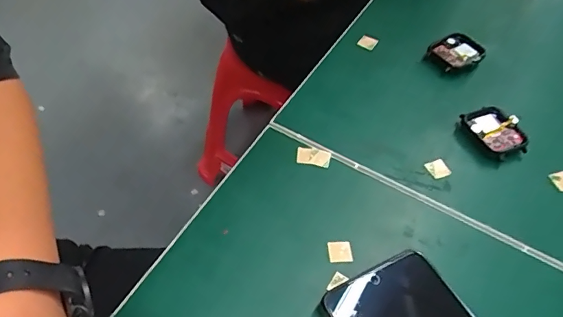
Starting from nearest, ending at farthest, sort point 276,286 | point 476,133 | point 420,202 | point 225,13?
point 276,286
point 420,202
point 476,133
point 225,13

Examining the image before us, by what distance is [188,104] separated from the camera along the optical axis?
4.783 feet

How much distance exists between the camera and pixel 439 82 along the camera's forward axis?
43.4 centimetres

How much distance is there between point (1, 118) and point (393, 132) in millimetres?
304

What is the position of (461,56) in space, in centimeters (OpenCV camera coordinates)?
(15.7, -8.9, 44.1)

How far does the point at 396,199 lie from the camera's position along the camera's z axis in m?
0.349

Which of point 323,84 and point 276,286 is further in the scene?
point 323,84

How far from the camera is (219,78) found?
96.5 cm

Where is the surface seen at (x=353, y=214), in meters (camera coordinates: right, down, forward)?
(0.051, 0.041, 0.337)

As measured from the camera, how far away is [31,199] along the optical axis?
0.285m

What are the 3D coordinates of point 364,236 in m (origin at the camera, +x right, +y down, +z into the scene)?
(0.057, 0.054, 0.328)

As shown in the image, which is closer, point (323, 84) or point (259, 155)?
point (259, 155)

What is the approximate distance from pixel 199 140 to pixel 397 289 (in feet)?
4.098

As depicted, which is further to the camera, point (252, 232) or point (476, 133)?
point (476, 133)

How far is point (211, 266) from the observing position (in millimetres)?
304

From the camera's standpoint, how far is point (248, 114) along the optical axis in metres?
1.332

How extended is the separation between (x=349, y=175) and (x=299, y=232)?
0.064 metres

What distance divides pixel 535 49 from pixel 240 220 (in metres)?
0.498

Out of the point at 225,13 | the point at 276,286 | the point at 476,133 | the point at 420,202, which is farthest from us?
the point at 225,13

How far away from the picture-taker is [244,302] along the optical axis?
0.294 m

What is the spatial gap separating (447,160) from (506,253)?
81 millimetres

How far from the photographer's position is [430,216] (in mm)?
344

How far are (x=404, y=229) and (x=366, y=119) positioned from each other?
0.365 ft
